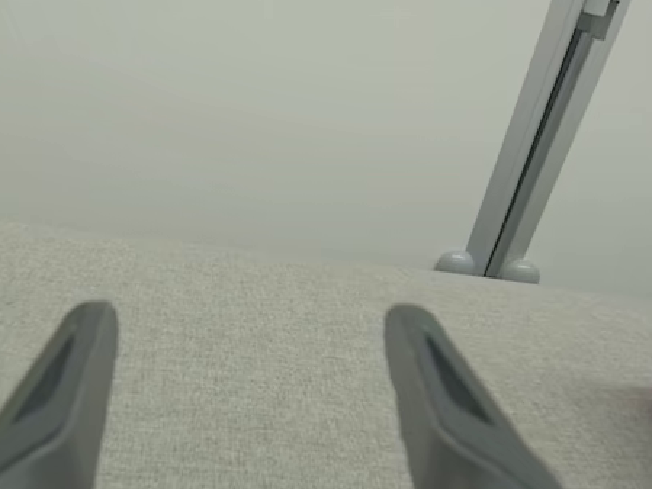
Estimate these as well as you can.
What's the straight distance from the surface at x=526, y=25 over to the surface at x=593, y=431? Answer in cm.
Around 44.2 cm, point to point.

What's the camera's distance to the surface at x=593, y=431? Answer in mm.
Looks like 302 mm.

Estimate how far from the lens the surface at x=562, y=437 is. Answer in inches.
It's 11.6 in away.

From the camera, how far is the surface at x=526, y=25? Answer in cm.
Somewhere near 64.5 cm.

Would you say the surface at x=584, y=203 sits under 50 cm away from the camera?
no

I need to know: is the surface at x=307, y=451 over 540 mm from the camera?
no

